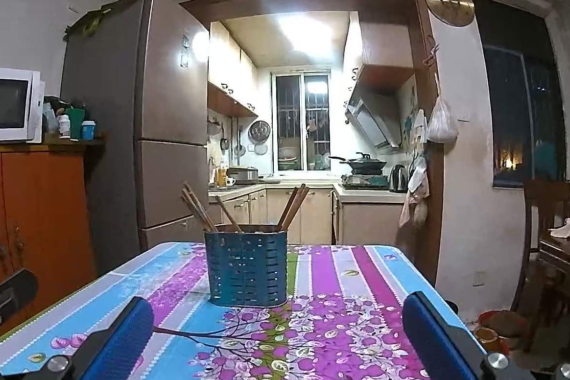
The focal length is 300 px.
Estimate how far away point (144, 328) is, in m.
0.10
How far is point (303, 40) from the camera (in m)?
2.77
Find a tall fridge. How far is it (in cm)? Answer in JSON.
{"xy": [139, 73], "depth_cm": 100.6}
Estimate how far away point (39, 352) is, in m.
0.32
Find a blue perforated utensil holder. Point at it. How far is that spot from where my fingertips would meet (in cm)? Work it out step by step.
Where the fingertips would meet: pixel (280, 298), depth ≈ 12.9 cm
Blue perforated utensil holder: pixel (248, 266), depth ≈ 51.4 cm
Ahead = object depth − fingertip depth = 51.4 − 12.9 = 38.5 cm
Right of the fingertips ≈ -5.3 cm
Down from the fingertips ≈ 5.1 cm
Total distance = √(ahead² + right² + down²) = √(38.5² + (-5.3)² + 5.1²) = 39.2 cm
